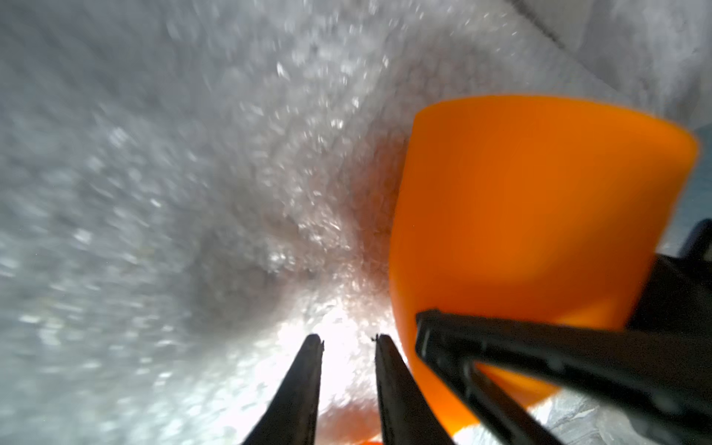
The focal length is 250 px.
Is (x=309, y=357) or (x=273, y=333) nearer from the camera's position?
(x=309, y=357)

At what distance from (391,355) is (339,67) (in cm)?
10.9

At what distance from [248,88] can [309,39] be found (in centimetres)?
3.2

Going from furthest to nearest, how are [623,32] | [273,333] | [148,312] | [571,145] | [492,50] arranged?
[623,32]
[492,50]
[273,333]
[148,312]
[571,145]

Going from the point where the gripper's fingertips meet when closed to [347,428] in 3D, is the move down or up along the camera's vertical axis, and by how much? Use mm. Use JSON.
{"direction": "down", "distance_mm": 63}

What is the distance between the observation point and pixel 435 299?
8.7cm

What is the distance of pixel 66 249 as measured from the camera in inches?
3.18

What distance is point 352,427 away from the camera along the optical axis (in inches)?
5.54

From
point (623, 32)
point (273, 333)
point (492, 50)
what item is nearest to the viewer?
point (273, 333)

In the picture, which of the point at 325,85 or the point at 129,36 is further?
the point at 325,85

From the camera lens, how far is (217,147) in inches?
3.71

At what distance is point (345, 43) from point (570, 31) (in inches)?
6.85

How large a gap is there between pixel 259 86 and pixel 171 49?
2.9cm

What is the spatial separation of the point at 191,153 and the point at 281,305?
6.9 centimetres

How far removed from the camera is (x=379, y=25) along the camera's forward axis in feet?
0.374

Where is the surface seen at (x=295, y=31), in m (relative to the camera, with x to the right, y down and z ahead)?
(-0.022, -0.068, 0.100)

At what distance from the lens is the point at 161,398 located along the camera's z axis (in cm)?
9.8

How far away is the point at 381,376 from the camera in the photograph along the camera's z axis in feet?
0.265

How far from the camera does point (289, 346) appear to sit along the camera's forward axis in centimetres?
11.8

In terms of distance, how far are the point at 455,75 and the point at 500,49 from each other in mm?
38

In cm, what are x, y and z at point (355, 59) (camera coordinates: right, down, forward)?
(0.1, -6.4, 11.2)

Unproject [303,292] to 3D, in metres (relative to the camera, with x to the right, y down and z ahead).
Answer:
(-0.023, 0.035, 0.117)

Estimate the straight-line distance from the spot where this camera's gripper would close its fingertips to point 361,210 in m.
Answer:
0.060

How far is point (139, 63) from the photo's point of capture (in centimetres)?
8.2

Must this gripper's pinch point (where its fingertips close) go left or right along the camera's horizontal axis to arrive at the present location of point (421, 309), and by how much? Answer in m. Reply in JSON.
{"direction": "right", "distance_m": 0.025}

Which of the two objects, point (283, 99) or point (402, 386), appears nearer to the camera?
point (402, 386)

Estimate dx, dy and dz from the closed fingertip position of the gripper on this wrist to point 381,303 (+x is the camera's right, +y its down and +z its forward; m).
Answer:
(0.016, -0.004, 0.042)
